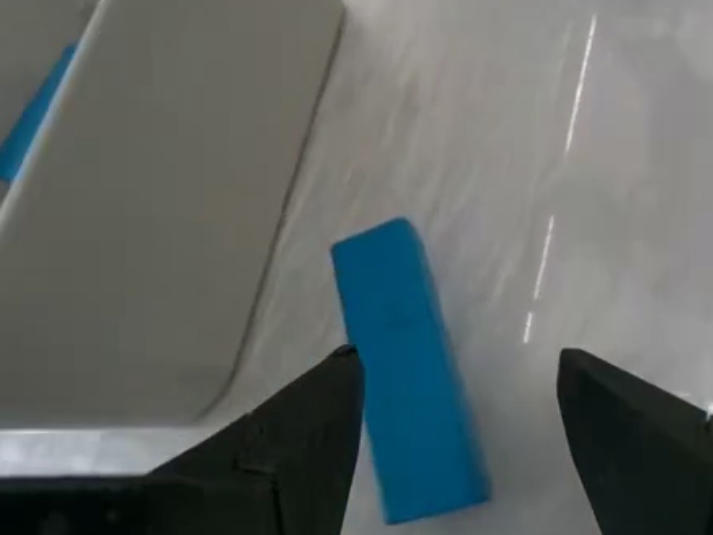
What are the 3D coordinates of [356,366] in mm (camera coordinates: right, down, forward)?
(0, 18, 96)

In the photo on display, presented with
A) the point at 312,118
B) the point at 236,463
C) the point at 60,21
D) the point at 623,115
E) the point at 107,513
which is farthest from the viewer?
the point at 60,21

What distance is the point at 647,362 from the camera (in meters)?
0.130

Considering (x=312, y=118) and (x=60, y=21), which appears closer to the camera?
(x=312, y=118)

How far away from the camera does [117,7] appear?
0.382 feet

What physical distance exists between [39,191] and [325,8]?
0.426 ft

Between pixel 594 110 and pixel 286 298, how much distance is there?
11.9 cm

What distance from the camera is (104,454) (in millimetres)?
190

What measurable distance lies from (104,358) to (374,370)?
0.065 metres

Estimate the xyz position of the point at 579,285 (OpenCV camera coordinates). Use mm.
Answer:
(64, 5, 145)

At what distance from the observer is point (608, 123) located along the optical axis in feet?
0.515

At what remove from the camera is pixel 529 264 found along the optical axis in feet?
0.502

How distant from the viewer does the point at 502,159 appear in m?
0.169

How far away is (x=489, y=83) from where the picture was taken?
181 millimetres

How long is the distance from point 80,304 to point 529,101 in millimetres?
144

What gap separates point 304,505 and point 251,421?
0.044ft

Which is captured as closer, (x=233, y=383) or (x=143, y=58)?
(x=143, y=58)

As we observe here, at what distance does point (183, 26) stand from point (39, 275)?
6.8 cm

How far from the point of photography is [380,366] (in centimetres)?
14.3

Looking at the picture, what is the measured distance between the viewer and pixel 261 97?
166 millimetres

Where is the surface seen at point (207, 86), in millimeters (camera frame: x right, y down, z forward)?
(-39, -48, 144)

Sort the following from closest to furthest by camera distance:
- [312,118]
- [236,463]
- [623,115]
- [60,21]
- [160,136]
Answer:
[236,463]
[160,136]
[623,115]
[312,118]
[60,21]

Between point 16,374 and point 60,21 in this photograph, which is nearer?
point 16,374
